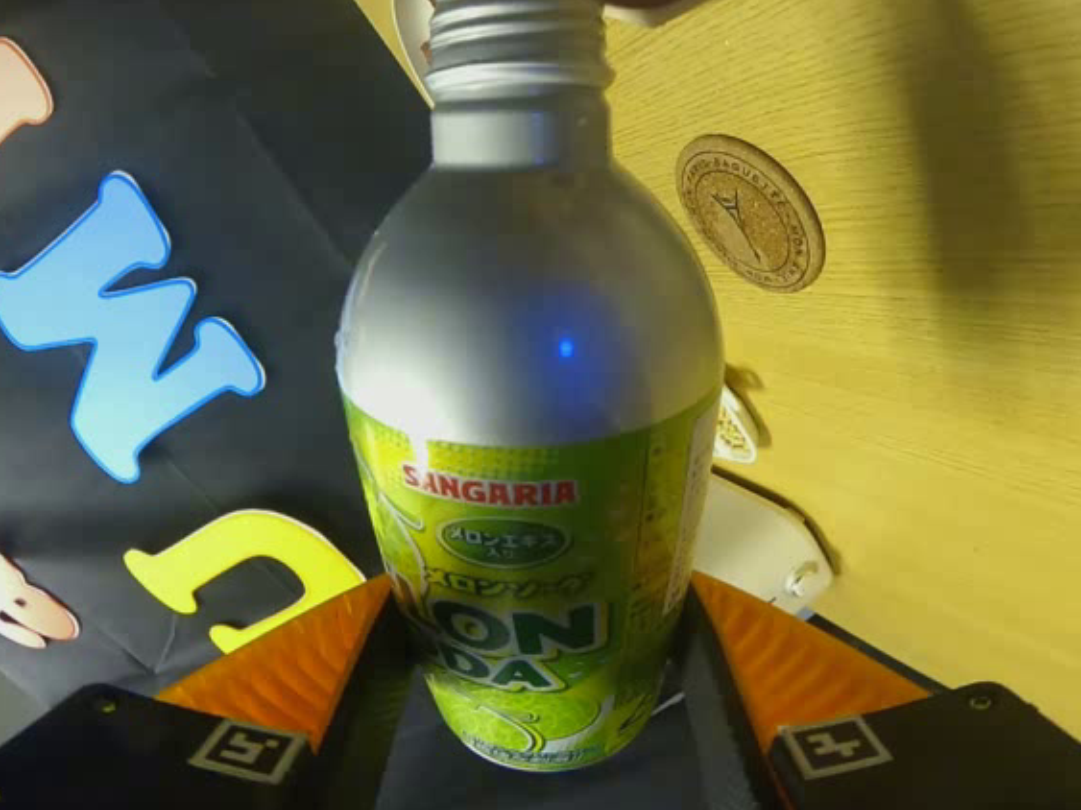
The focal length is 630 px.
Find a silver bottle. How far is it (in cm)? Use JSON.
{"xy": [528, 350], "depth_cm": 8.0}
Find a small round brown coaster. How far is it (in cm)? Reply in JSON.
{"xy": [749, 212], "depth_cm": 31.7}
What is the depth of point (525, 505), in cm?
8.6
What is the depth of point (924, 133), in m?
0.194
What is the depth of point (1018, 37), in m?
0.133
